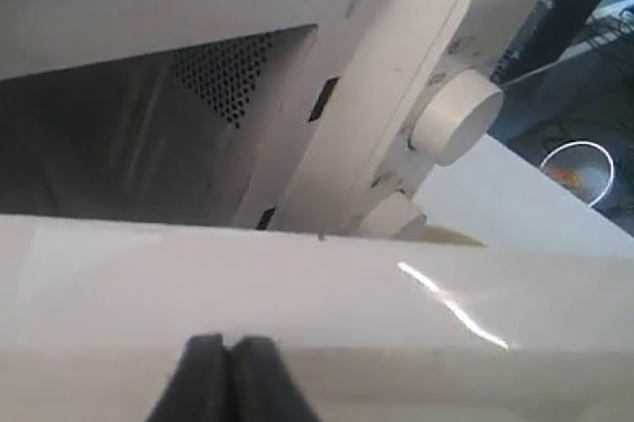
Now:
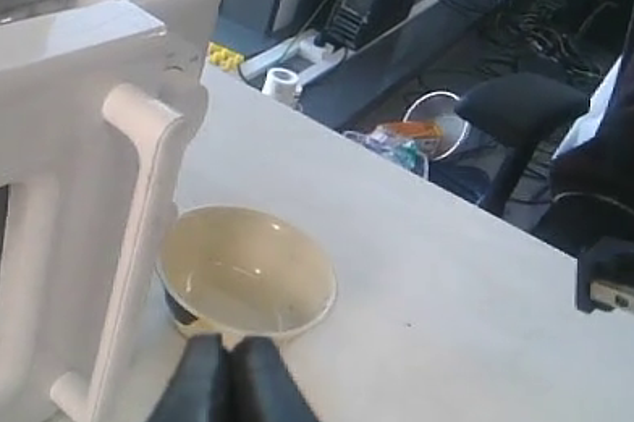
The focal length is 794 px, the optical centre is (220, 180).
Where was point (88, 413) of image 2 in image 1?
out of view
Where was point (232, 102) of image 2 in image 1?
hidden
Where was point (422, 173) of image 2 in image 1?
hidden
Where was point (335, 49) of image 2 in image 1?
hidden
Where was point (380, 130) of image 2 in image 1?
hidden
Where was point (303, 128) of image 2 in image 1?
[497, 157]
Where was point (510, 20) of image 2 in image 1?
out of view
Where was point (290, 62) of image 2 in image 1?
hidden
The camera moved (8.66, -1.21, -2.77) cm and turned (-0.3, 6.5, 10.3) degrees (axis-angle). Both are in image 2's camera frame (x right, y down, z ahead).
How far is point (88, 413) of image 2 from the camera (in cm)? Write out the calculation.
In image 1: out of view, so can't triangulate
Depth ≈ 40.1 cm
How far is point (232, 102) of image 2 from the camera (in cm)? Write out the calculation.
In image 1: hidden, so can't triangulate
Depth ≈ 85.3 cm
